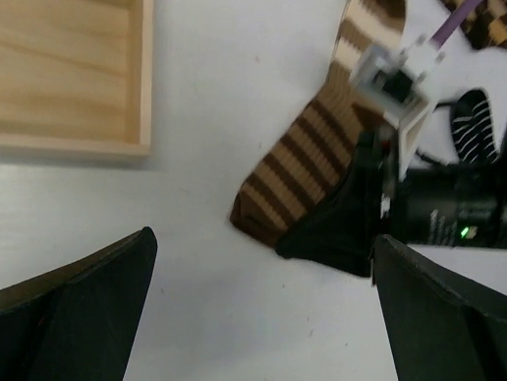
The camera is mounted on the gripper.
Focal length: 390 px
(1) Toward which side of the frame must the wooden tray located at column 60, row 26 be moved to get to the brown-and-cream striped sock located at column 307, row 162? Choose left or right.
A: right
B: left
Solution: A
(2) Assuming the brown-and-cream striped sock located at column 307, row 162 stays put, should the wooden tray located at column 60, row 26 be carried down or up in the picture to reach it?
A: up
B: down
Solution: B
